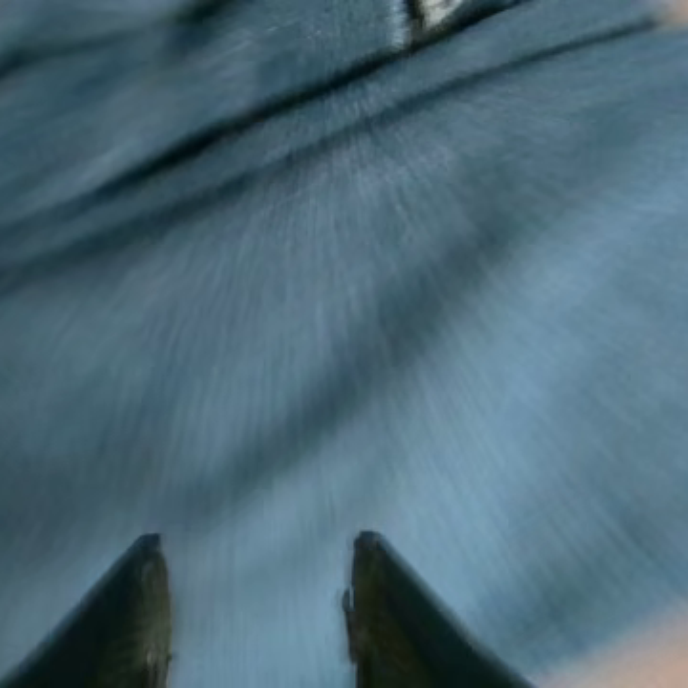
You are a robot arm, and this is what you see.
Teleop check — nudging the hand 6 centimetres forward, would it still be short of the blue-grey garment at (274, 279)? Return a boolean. true
